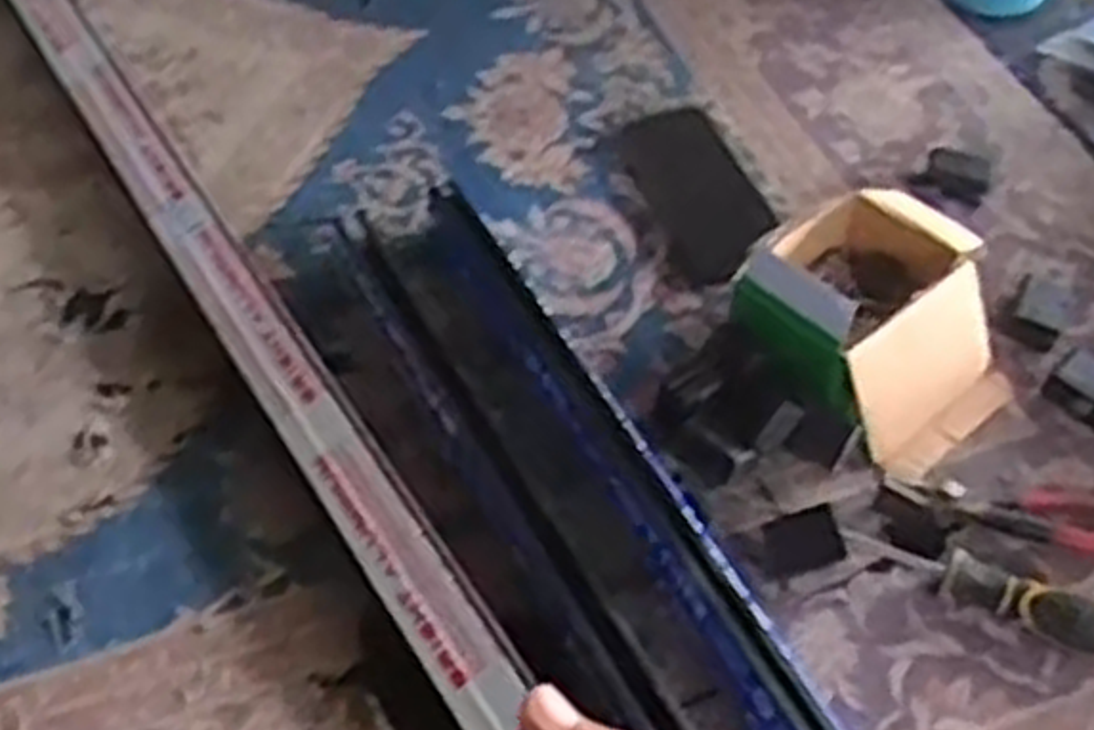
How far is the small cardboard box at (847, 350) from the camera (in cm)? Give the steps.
Endpoints: (757, 244), (955, 442)
Real span ≈ 17.9 cm
Apparent span = sqrt((955 - 757)^2 + (442 - 244)^2) = 280 px
Focal length ≈ 1350 px
Distance from the camera = focal length * real span / apparent span = 1350 * 17.9 / 280 = 86.3 cm
